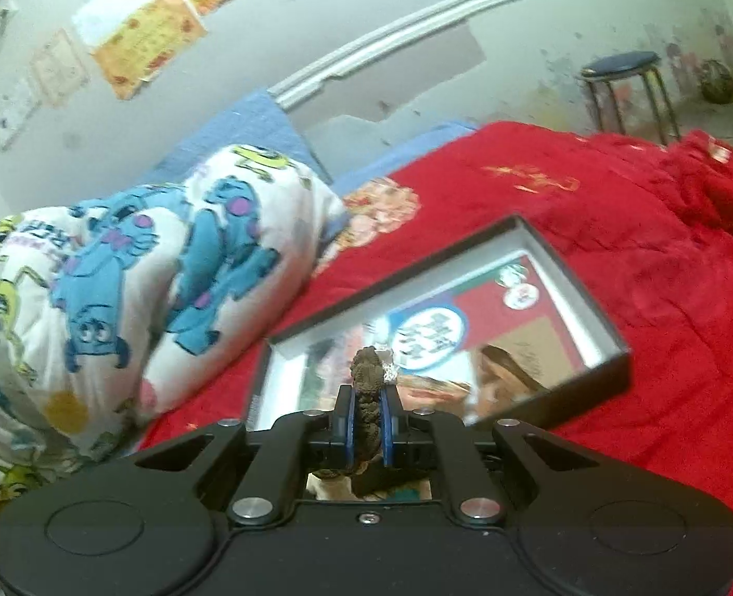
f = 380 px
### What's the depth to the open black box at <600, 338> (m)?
~0.236 metres

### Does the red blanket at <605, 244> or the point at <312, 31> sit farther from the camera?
the point at <312, 31>

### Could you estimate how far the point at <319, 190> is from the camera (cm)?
~70.5 centimetres

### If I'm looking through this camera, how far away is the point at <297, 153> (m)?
~1.195 metres

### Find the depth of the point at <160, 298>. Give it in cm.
~53.8 centimetres

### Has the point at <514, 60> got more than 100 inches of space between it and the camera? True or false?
false

